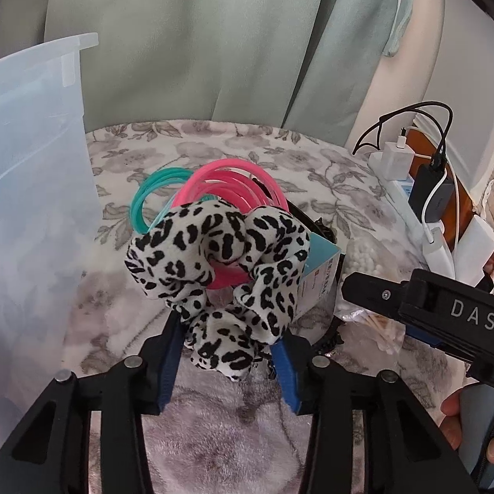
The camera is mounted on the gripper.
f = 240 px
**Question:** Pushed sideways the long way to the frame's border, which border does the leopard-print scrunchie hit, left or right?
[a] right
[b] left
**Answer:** a

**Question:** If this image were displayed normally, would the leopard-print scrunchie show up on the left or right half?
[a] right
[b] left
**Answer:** b

